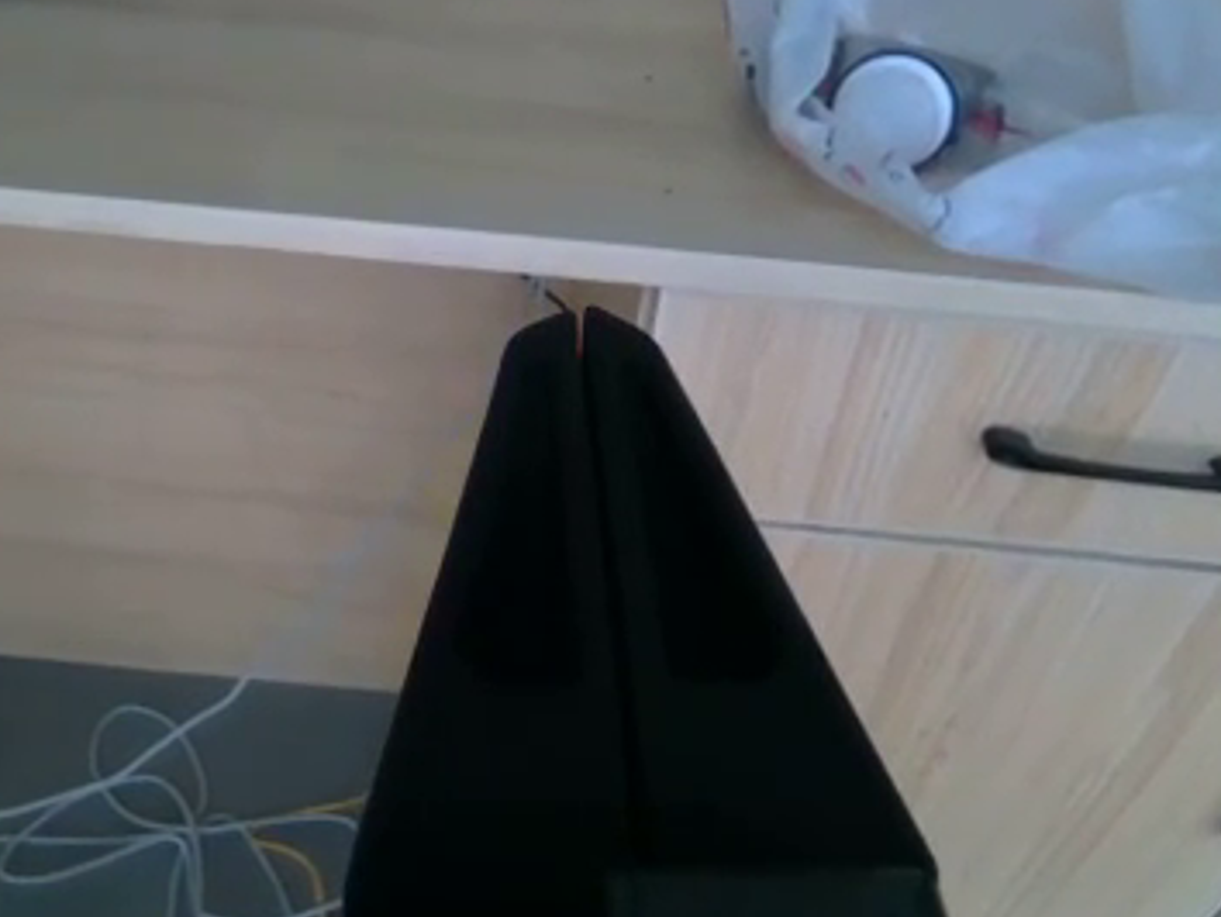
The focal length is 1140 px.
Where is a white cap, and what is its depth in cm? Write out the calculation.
Location: (895, 108)
Opposite edges: (832, 112), (957, 112)
Apparent span = 957 - 832 = 125 px
Actual span: about 5.7 cm
Distance = focal length * actual span / apparent span = 1140 * 5.7 / 125 = 52.0 cm
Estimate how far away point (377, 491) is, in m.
1.23
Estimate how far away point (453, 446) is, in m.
1.18
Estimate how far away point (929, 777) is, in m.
0.70
